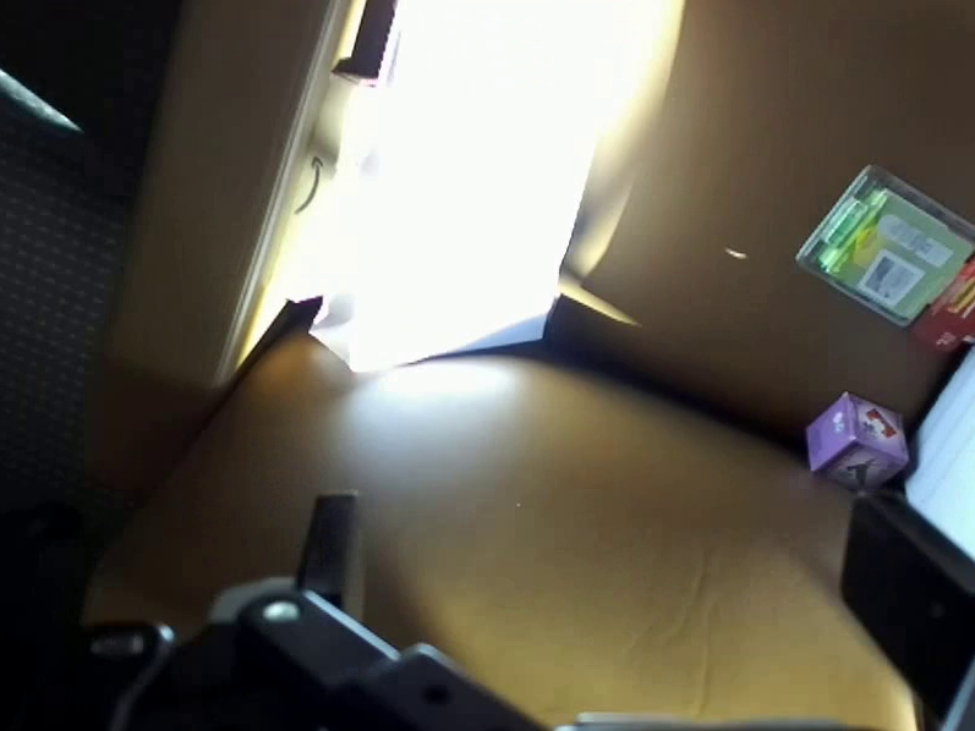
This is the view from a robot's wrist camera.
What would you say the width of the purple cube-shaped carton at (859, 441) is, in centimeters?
9 centimeters

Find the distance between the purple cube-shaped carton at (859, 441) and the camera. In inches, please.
32 inches

